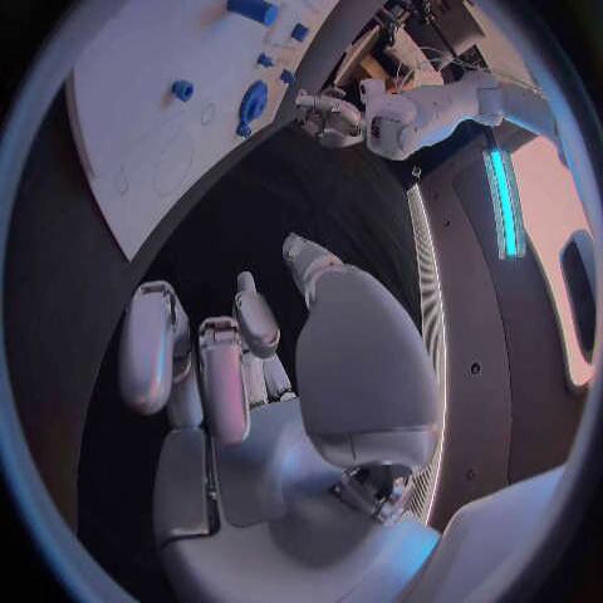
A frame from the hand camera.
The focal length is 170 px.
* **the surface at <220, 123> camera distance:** 16.7 cm
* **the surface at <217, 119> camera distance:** 15.6 cm
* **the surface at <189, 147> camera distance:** 14.5 cm
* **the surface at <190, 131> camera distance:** 12.7 cm
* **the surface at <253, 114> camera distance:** 19.8 cm
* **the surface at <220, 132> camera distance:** 18.1 cm
